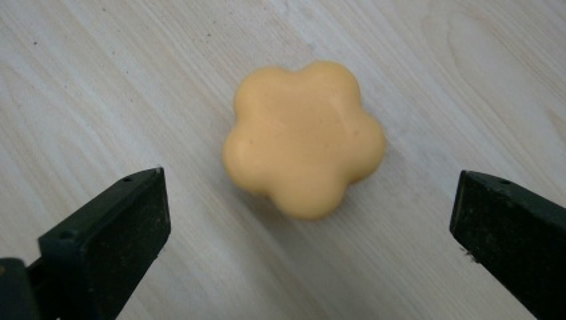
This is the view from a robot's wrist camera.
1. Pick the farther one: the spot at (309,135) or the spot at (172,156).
spot at (172,156)
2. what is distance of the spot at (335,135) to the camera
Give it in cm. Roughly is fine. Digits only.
11
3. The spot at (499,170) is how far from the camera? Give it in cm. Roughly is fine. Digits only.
14
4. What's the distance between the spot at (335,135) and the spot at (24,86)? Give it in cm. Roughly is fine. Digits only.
16
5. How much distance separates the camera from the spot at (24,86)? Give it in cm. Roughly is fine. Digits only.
15
